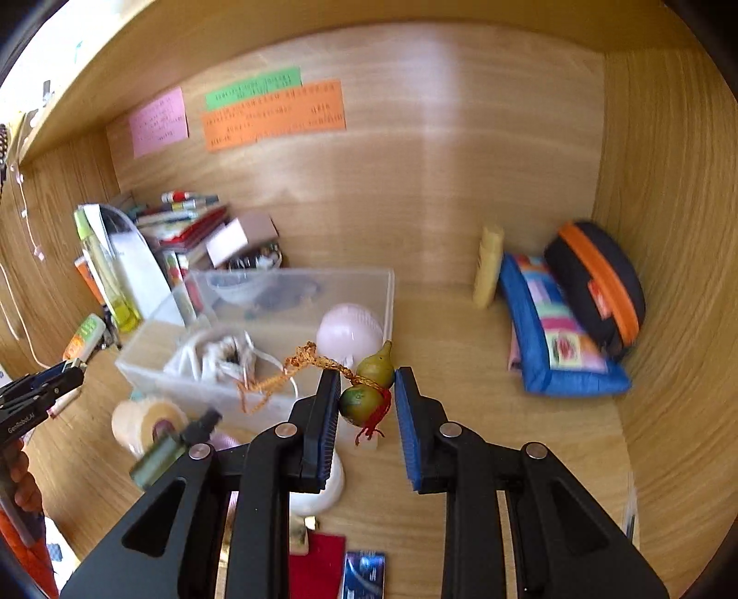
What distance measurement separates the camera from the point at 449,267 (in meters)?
0.37

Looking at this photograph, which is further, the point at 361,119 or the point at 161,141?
the point at 161,141

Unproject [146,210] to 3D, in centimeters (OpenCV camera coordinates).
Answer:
(-34.4, -15.2, 33.5)

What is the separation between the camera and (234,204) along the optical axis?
0.37 meters

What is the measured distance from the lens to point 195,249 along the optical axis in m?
0.32

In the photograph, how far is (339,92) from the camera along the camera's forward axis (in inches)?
10.07

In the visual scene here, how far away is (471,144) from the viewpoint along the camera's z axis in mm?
267

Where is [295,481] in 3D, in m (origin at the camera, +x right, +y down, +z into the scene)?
(-0.018, 0.045, 0.062)

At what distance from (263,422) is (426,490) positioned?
17.9 cm

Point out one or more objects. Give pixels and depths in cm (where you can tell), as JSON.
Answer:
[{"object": "clear bin", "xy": [295, 286]}, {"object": "gourd charm", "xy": [369, 387], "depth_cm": 10.9}]

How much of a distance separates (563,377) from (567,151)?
10.02 inches

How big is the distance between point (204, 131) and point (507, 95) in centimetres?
39.1

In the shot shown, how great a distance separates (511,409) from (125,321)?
1.771ft

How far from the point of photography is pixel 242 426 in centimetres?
22.7

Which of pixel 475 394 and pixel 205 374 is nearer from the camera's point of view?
pixel 205 374

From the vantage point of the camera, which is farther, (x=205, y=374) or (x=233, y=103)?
(x=233, y=103)

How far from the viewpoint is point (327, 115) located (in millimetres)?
276

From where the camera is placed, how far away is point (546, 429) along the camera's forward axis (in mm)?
203
